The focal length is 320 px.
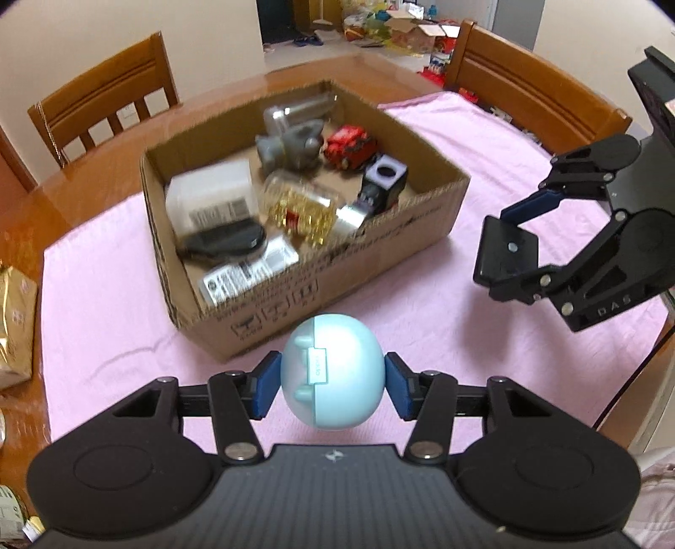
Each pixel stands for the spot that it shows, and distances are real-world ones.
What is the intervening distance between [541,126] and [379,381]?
0.57m

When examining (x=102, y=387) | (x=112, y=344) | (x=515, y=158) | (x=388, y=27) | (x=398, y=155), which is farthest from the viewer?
(x=388, y=27)

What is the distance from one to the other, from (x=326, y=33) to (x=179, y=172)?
139.54 inches

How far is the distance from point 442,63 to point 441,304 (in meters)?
1.80

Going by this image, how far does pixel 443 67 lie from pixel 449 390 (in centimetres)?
191.8

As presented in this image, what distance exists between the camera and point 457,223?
0.31 meters

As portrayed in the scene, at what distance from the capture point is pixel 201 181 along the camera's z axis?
26.1 centimetres

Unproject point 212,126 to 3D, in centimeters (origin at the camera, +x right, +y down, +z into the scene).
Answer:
(-14.1, -18.3, 31.4)

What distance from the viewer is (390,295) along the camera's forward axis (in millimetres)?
267

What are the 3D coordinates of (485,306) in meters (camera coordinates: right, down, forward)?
(0.137, 0.021, 0.259)

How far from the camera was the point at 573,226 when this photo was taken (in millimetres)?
304

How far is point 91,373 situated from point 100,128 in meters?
1.65

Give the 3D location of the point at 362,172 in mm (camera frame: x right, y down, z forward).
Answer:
(30, -119, 319)

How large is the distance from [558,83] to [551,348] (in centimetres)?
46.6

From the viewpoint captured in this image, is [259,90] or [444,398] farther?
[259,90]

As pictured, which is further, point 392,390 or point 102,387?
point 102,387

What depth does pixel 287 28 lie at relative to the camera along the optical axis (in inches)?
111.16

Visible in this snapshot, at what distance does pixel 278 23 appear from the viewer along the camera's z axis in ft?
8.97

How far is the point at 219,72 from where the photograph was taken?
62.20 inches

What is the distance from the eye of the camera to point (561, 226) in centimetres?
30.3

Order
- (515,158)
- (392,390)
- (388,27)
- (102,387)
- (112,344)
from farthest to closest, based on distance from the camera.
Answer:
(388,27)
(515,158)
(112,344)
(102,387)
(392,390)

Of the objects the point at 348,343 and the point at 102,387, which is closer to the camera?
the point at 348,343

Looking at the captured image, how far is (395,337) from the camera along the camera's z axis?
9.77 inches
